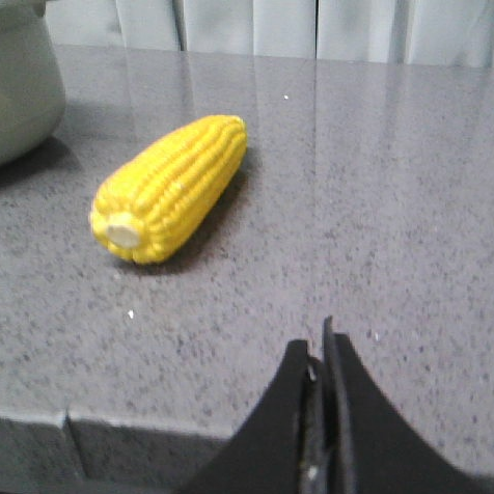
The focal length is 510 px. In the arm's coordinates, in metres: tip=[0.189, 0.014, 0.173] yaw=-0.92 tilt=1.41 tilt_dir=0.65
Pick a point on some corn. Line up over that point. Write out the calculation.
Corn: pixel (153, 202)
Where the gripper would land: below the image
Offset right in the image ≈ -0.082 m
Offset up in the image ≈ 0.144 m
Image right, in the arm's axes = (cos(yaw), sin(yaw)) = (cos(-0.92), sin(-0.92)) = (0.606, -0.796)
Image up, in the arm's axes = (-sin(yaw), cos(yaw)) = (0.796, 0.606)
Move = offset right * image right + offset up * image up = -0.082 * (0.606, -0.796) + 0.144 * (0.796, 0.606) = (0.065, 0.153) m
Goal = tip + move = (0.189, 0.014) + (0.065, 0.153) = (0.254, 0.167) m
Distance to move = sqrt(0.065^2 + 0.153^2) = 0.166 m
Lined up before the move (within 0.02 m)? 0.166 >= 0.02, so no
